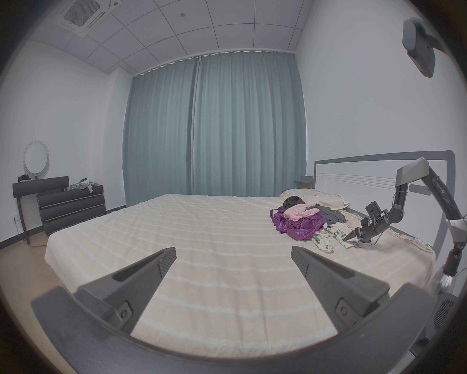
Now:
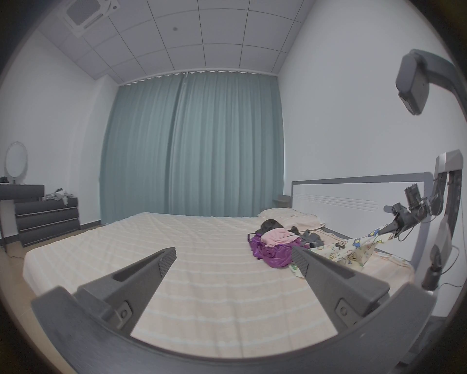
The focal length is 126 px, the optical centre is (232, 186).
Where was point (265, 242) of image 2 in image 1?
[288, 217]
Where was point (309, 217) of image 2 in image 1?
[333, 197]
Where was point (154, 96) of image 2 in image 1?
[169, 82]
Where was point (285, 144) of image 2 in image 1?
[307, 122]
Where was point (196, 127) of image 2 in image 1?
[214, 110]
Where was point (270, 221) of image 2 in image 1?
[292, 198]
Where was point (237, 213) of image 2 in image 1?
[259, 193]
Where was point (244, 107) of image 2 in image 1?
[262, 86]
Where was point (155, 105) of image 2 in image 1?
[172, 91]
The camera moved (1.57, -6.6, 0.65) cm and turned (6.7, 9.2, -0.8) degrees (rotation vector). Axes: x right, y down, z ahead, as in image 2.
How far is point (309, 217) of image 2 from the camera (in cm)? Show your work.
Same point in image 1: (333, 197)
Lens distortion: too large to triangulate
Estimated depth ≈ 103.1 cm
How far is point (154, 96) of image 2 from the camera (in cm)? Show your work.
Same point in image 1: (169, 82)
Lens distortion: too large to triangulate
Estimated depth ≈ 173.2 cm
